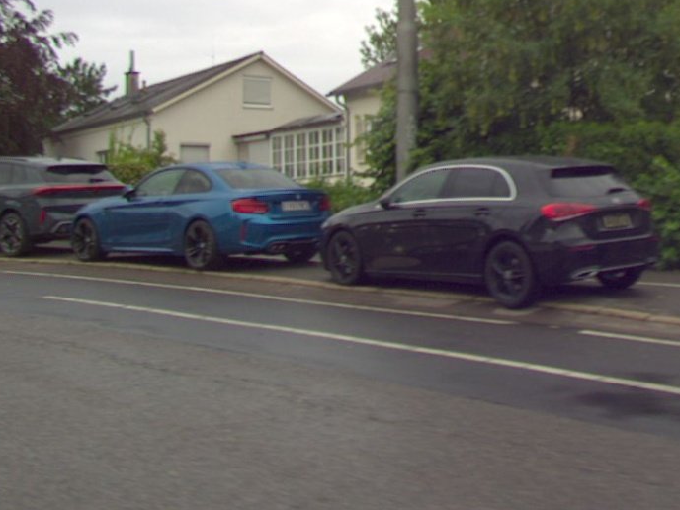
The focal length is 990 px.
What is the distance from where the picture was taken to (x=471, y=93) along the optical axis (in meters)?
14.5

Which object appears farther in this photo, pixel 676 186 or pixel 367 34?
pixel 367 34

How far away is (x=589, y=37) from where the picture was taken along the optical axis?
1355 cm

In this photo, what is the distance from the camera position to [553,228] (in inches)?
354

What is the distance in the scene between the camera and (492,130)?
14244 mm

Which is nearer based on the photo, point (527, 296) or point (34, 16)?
point (527, 296)

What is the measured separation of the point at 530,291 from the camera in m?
9.27

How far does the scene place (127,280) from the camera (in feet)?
46.7

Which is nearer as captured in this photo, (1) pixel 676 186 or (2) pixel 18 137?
(1) pixel 676 186

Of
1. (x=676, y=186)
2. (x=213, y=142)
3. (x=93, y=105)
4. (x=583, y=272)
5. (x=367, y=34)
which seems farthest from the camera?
(x=93, y=105)

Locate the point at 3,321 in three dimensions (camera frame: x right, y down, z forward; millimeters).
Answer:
(-3238, 597, 10812)

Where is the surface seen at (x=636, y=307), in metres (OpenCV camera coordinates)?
(2.71, 0.50, 8.83)

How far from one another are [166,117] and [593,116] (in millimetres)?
28780

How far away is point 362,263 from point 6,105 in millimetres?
36508

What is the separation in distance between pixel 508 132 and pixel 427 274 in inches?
166

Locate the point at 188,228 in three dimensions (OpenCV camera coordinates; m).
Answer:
(-1.94, -0.36, 13.80)

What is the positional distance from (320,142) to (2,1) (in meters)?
16.1

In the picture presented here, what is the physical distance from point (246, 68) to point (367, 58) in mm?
6015

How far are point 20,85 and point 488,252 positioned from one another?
39.5 m

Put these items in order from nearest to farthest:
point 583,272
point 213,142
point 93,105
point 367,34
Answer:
point 583,272 < point 213,142 < point 367,34 < point 93,105

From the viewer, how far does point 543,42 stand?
45.0ft

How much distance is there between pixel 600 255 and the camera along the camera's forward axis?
888cm

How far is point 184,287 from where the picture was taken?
13353 millimetres
